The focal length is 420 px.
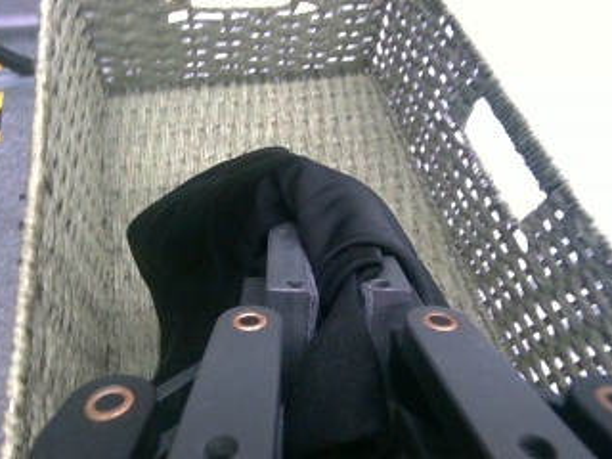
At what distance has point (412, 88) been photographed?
34.3 centimetres

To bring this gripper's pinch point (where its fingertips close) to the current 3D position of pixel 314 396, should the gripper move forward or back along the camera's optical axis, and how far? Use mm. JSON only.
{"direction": "back", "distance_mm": 39}

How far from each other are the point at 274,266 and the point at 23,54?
1.549 meters

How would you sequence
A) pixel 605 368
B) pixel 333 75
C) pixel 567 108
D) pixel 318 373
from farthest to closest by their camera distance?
pixel 567 108 → pixel 333 75 → pixel 605 368 → pixel 318 373

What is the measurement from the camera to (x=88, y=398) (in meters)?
0.057

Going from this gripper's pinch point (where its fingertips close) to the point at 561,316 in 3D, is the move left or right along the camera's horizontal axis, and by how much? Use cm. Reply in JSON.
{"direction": "right", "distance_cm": 13.5}

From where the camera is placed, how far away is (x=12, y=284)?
894 millimetres

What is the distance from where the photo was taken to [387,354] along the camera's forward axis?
0.264 ft

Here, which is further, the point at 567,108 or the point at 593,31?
the point at 593,31

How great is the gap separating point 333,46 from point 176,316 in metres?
0.309

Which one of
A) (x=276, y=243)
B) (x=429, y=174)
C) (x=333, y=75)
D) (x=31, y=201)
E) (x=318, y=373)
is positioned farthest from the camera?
(x=333, y=75)

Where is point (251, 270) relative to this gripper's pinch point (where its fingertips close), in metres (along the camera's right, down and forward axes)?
(-0.021, 0.005, 0.014)

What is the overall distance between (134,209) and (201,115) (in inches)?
4.19

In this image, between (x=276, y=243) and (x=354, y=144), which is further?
(x=354, y=144)

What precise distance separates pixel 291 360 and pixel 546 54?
0.535 metres

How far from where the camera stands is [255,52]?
0.369 m

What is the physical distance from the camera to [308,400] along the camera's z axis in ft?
0.243

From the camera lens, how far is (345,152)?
355mm

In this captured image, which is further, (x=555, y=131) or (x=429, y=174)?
(x=555, y=131)

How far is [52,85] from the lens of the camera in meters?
0.216

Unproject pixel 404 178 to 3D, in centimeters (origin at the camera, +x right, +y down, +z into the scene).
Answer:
(8.1, -4.2, 34.7)

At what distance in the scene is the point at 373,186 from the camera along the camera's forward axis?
339 millimetres

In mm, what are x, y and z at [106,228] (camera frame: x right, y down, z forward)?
(-141, -1, 287)

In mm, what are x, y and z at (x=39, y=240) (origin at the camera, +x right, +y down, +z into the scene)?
(-107, 4, 161)

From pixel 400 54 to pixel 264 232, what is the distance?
0.286 metres

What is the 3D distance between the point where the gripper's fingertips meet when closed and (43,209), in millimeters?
130

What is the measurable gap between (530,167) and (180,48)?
0.926 feet
